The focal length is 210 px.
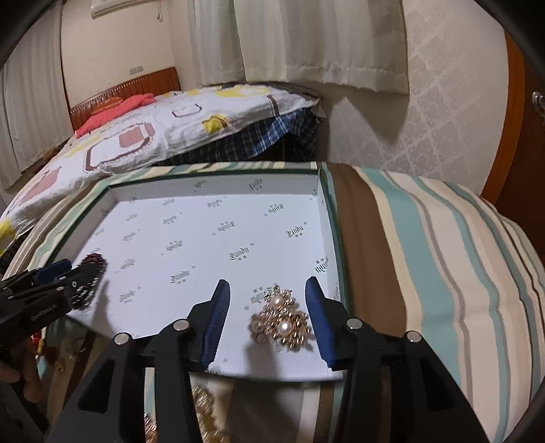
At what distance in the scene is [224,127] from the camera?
0.613m

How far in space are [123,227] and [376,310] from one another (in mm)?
306

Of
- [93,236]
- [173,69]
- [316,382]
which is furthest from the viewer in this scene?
[173,69]

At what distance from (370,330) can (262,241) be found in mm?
144

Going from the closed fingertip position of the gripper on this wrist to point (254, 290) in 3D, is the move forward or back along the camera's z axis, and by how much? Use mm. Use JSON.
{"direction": "forward", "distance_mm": 36}

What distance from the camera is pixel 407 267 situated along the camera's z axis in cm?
16.3

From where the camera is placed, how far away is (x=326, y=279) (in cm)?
16.6

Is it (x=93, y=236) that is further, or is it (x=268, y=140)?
(x=268, y=140)

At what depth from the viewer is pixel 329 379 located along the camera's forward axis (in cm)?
10.8

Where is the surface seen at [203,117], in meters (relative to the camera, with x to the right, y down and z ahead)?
(-0.213, -0.398, 0.611)

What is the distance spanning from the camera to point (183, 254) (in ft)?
0.649

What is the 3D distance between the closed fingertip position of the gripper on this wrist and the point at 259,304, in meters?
0.032

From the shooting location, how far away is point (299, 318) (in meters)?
0.129

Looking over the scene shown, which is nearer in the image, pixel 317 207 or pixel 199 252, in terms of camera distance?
pixel 199 252

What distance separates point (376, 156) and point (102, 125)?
79.46 inches

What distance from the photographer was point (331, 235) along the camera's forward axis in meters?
0.171

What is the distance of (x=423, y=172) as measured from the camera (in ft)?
1.796

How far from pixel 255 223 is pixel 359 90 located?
0.713 meters

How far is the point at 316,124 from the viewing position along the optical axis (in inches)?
32.23

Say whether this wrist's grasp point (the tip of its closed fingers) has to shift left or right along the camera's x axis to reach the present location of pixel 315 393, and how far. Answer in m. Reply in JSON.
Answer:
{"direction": "right", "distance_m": 0.031}

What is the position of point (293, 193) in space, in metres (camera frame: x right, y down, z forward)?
(0.034, -0.049, 0.253)

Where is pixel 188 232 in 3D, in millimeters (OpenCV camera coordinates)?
(-85, -1, 220)

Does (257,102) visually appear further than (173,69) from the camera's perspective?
No

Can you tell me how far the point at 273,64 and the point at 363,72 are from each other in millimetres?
445

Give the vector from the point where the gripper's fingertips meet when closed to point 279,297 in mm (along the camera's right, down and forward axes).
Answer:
(8, 8, 13)

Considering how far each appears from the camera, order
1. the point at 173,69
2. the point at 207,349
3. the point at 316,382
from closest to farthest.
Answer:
the point at 207,349 < the point at 316,382 < the point at 173,69

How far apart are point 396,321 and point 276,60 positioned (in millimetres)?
974
